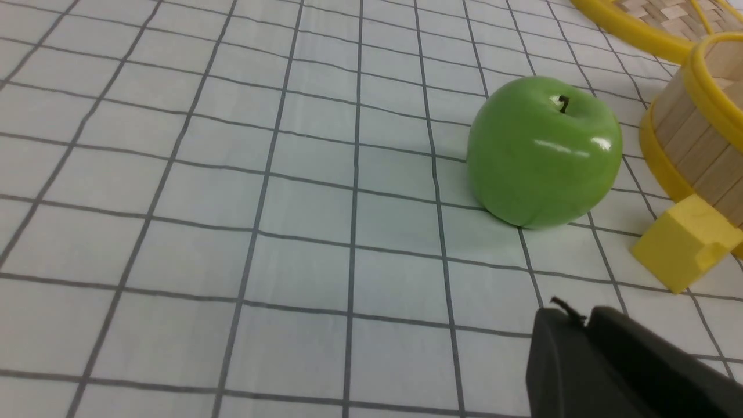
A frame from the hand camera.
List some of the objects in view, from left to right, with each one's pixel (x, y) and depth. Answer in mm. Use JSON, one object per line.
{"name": "green apple", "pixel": [543, 151], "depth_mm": 254}
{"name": "yellow cube", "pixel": [691, 237], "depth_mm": 275}
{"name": "woven basket", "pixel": [691, 134], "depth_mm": 338}

